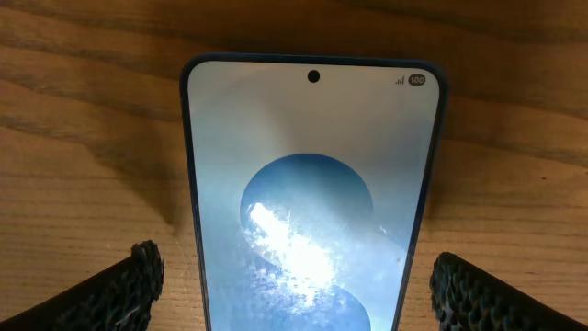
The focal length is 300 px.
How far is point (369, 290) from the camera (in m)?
0.108
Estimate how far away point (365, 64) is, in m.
0.082
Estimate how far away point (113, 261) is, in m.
0.116
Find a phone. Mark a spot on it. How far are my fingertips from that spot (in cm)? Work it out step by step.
Where the fingertips would meet: at (292, 271), depth ≈ 9.5 cm
Phone: at (310, 128), depth ≈ 8.8 cm
Ahead = object depth - fingertip depth = 8.8 - 9.5 = -0.7 cm
Right of the fingertips ≈ 0.5 cm
Down from the fingertips ≈ -4.5 cm
Distance = √(ahead² + right² + down²) = √((-0.7)² + 0.5² + (-4.5)²) = 4.6 cm
